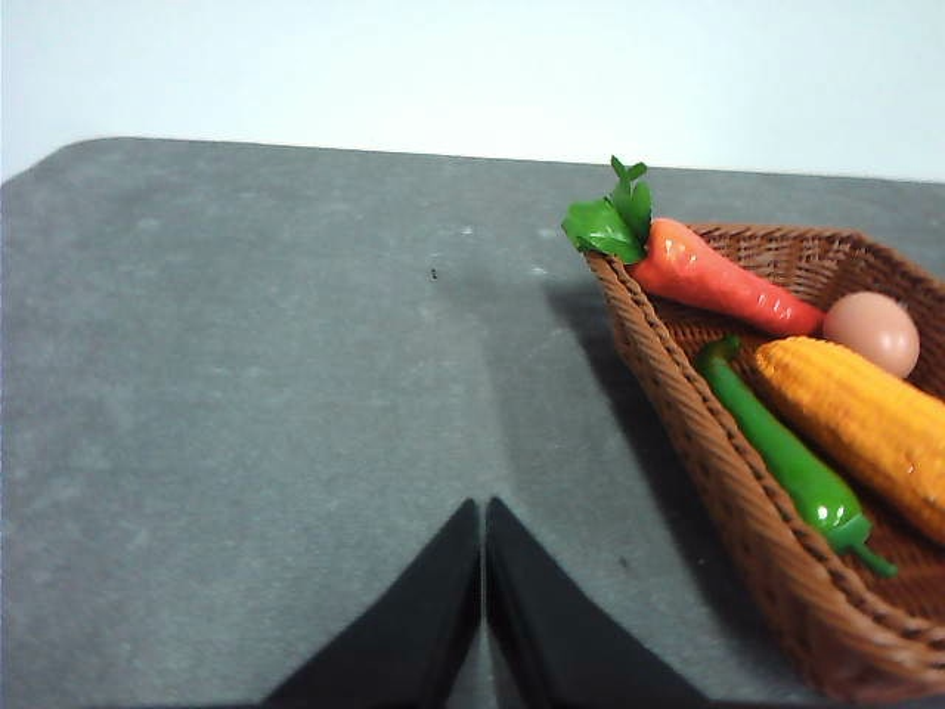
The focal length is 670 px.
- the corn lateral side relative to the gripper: Right
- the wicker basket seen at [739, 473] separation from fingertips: 134 mm
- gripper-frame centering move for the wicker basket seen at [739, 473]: 85 mm to the right, 45 mm down
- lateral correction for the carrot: Right
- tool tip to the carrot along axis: 263 mm
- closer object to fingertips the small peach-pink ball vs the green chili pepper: The green chili pepper
